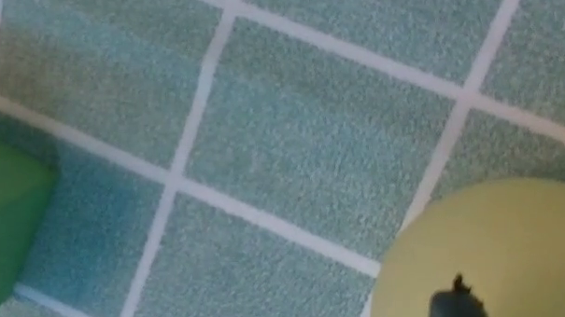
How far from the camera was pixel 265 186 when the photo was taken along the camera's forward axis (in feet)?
0.57

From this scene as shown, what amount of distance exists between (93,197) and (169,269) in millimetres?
23

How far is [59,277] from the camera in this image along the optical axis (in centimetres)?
18.9

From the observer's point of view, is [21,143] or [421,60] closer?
[421,60]

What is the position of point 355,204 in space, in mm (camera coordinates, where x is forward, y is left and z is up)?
(169, -14, -9)

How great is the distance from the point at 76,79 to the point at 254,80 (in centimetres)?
3.9

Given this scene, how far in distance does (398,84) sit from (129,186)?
0.06 m

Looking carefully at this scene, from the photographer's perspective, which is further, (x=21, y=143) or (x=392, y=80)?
(x=21, y=143)

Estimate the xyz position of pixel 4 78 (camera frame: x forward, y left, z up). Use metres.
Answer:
(0.181, 0.060, 0.017)

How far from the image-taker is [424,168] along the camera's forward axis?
16.4cm

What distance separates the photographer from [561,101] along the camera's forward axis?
0.512 ft

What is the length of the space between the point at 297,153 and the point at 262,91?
0.01 m

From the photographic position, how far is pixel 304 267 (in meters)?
0.17

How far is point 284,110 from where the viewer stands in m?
0.17

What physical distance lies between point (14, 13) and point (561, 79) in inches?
4.31

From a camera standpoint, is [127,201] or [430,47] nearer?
[430,47]

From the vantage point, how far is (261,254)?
6.94 inches

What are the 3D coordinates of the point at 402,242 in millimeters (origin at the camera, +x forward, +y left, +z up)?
(144, -20, -14)

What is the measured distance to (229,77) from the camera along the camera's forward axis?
0.17 metres

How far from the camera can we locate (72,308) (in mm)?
190

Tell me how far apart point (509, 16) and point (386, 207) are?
1.67 inches
